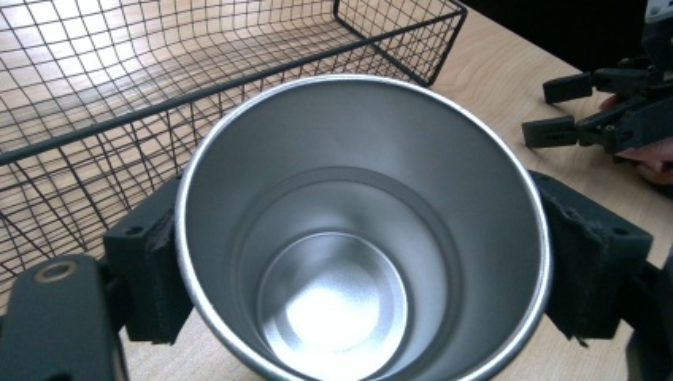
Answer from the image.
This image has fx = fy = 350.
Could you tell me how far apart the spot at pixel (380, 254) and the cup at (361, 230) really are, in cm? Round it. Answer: Around 1 centimetre.
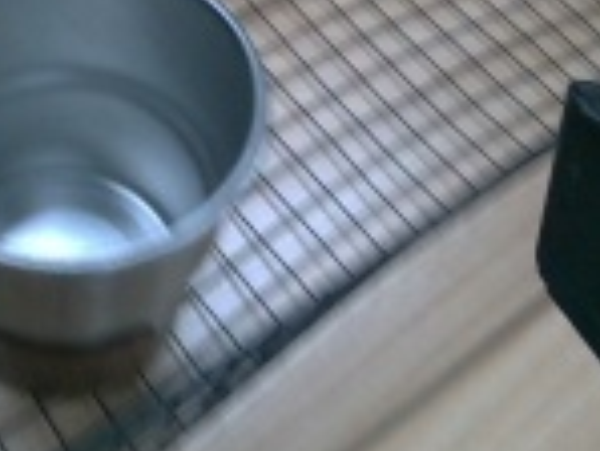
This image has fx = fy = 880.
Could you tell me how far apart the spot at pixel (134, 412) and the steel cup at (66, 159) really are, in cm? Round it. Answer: Around 7 centimetres.
